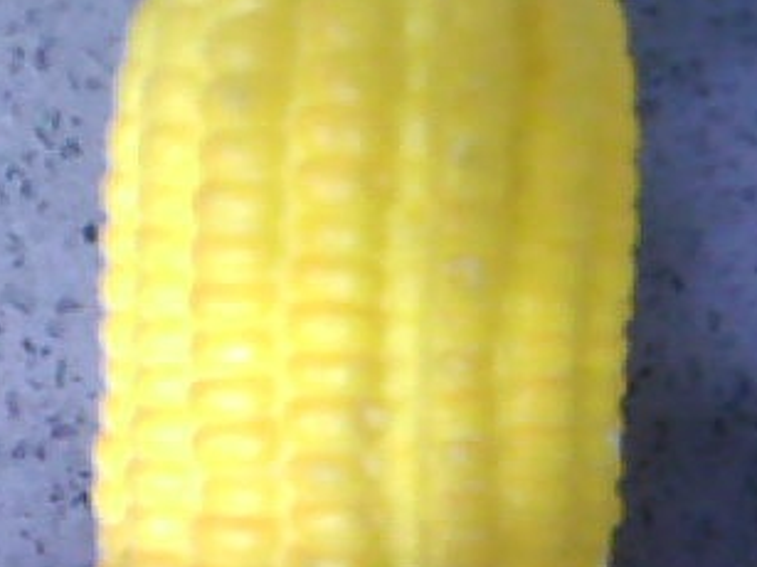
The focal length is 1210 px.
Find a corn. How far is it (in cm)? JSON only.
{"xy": [371, 186], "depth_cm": 9.5}
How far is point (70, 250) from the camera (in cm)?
13.9
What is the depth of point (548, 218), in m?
0.10
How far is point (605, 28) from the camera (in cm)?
10.5
